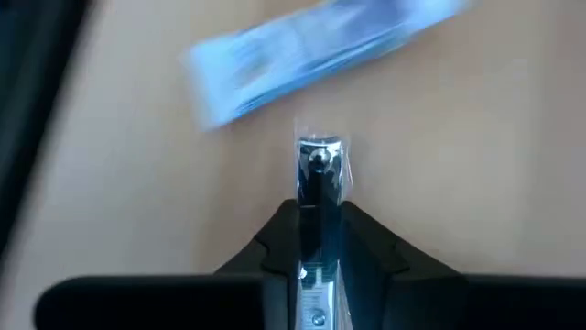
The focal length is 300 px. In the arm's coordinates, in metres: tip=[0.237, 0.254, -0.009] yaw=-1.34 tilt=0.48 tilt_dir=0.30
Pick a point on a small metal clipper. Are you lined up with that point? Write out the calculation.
Small metal clipper: pixel (320, 174)
Where the gripper would land: (320, 214)
Offset right in the image: about -0.001 m
Offset up in the image: about 0.013 m
Image right, in the arm's axes = (cos(yaw), sin(yaw)) = (cos(-1.34), sin(-1.34)) = (0.229, -0.973)
Image up, in the arm's axes = (-sin(yaw), cos(yaw)) = (0.973, 0.229)
Move = offset right * image right + offset up * image up = -0.001 * (0.229, -0.973) + 0.013 * (0.973, 0.229) = (0.012, 0.004) m
New position = tip + move = (0.237, 0.254) + (0.012, 0.004) = (0.249, 0.258) m
Length of the move = sqrt(0.012^2 + 0.004^2) = 0.013 m
Lined up (within 0.02 m)? 0.013 < 0.02, so yes
